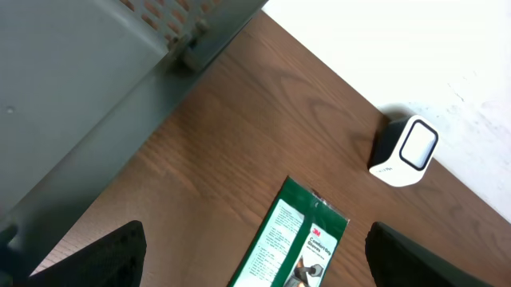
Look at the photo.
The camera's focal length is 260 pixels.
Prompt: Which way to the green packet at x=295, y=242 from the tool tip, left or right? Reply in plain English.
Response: It's right for the green packet at x=295, y=242.

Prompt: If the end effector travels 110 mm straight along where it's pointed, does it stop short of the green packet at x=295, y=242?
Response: yes

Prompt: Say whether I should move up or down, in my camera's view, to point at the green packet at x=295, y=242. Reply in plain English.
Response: Looks like down.

